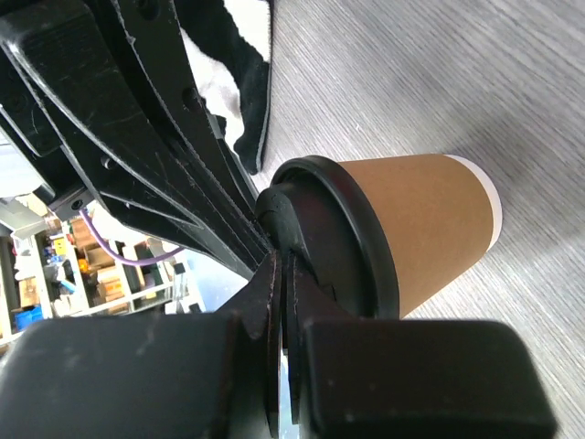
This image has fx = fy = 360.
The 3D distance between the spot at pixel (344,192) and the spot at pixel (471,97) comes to 9.8 centimeters.
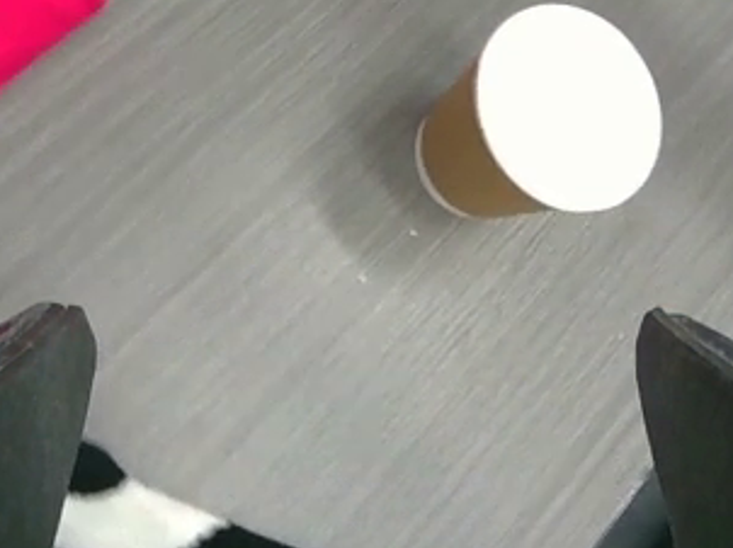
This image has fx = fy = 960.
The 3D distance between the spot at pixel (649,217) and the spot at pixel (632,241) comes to 1.8 centimeters.
